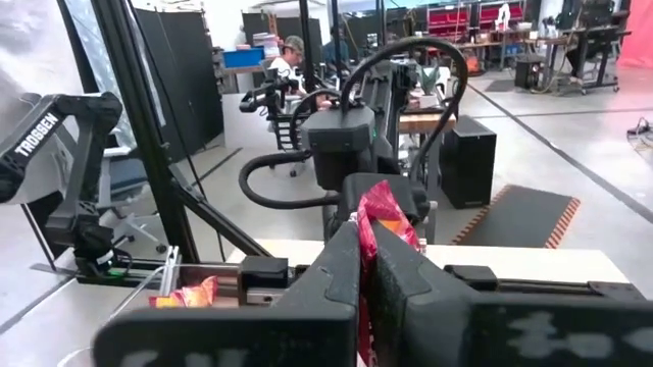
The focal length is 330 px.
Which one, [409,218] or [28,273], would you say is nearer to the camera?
[409,218]

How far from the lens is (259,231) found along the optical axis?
242.8 cm

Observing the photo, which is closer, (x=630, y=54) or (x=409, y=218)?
(x=409, y=218)

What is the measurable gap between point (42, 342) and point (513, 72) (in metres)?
7.052

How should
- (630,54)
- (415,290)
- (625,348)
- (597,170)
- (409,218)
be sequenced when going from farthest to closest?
(630,54), (597,170), (409,218), (415,290), (625,348)

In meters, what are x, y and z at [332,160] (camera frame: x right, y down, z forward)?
(0.006, -0.017, 0.276)

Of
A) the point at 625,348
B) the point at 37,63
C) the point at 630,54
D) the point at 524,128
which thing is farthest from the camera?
the point at 630,54

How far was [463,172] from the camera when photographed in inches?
94.87

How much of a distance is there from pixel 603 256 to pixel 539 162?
2.939m

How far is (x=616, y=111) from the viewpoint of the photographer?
4.179m

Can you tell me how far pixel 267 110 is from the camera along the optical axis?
204.4 centimetres

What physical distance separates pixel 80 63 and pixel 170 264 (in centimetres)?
262.1

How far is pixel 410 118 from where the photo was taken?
1.727m

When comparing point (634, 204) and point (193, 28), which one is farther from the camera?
point (193, 28)

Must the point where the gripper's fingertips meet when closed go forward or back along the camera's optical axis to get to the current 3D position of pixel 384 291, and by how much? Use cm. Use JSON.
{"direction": "back", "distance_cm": 3.2}

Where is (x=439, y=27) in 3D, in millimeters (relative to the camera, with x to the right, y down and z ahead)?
(1881, -2550, 5430)

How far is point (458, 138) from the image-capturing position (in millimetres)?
2323

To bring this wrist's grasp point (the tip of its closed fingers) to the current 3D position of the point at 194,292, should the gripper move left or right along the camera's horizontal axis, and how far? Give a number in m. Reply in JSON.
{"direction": "left", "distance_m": 0.218}

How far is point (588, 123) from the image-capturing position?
391.7 centimetres

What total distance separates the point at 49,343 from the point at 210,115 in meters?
3.411

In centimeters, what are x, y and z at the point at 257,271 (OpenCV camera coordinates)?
(-4.5, 6.0, 22.0)

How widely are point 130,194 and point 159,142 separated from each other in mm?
2204

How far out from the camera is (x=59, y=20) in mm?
2284

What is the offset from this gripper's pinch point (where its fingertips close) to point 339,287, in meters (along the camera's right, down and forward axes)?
(-0.008, 0.002, -0.046)

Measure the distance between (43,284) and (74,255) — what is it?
6.567ft

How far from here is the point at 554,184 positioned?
2.700 meters

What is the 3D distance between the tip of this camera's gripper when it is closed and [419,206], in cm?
13.0
